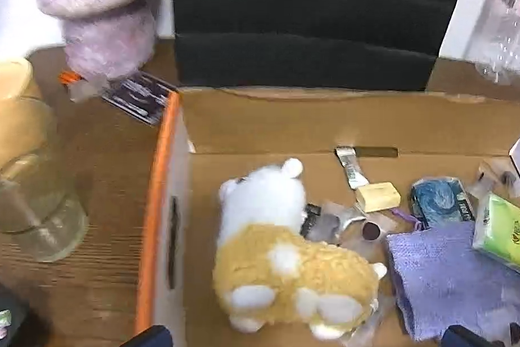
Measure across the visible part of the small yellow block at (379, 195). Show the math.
Real span ≈ 3.4 cm
Edges: (357, 201), (397, 191)
Span in the image = √((397 − 357)² + (201 − 191)²) = 41 px
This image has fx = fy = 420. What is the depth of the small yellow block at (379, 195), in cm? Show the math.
Depth = focal length × real span / span in the image = 420 × 3.4 / 41 = 34.8 cm
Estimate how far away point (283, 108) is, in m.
0.32
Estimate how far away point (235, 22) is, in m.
0.35
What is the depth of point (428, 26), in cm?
34.7
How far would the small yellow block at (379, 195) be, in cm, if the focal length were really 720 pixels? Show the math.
Depth = focal length × real span / span in the image = 720 × 3.4 / 41 = 59.7 cm
